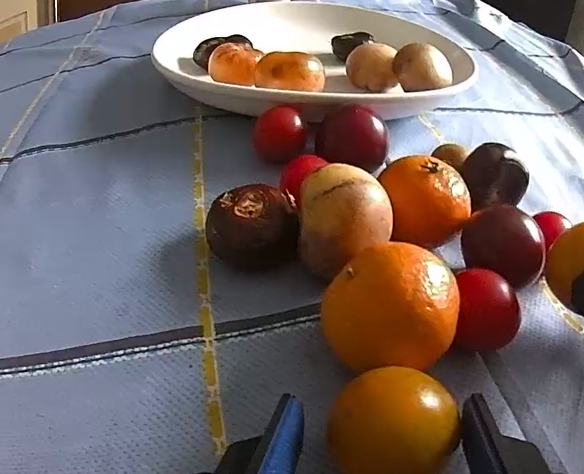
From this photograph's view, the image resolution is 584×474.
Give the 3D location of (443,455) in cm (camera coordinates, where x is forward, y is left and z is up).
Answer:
(9.4, -3.8, -5.6)

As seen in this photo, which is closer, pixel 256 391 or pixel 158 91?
pixel 256 391

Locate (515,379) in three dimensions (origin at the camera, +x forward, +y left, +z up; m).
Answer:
(0.138, -0.084, -0.053)

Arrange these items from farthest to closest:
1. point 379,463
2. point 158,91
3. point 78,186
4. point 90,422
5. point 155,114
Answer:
point 158,91 → point 155,114 → point 78,186 → point 90,422 → point 379,463

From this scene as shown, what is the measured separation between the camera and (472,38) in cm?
48.4

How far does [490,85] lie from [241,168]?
0.902 feet

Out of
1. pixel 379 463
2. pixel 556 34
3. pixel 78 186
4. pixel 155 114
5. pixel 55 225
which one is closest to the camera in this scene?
pixel 379 463

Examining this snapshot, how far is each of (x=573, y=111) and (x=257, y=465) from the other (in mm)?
410

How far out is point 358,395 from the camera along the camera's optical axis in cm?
10.4

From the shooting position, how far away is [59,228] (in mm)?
203

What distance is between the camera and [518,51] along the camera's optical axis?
16.60 inches

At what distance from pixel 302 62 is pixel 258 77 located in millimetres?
28

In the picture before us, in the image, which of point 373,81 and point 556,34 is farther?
point 556,34

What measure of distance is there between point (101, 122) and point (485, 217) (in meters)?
0.262

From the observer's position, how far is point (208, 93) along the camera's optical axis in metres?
0.247

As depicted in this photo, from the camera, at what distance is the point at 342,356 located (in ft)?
0.431

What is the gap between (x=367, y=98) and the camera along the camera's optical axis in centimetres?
22.7

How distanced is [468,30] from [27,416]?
612 mm

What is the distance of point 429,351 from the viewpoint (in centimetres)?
12.0

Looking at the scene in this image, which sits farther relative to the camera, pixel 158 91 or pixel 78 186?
pixel 158 91

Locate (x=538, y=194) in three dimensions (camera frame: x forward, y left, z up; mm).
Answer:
(236, -154, 32)

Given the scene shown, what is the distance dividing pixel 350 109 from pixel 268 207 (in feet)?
0.251

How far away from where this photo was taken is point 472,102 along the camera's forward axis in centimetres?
32.6
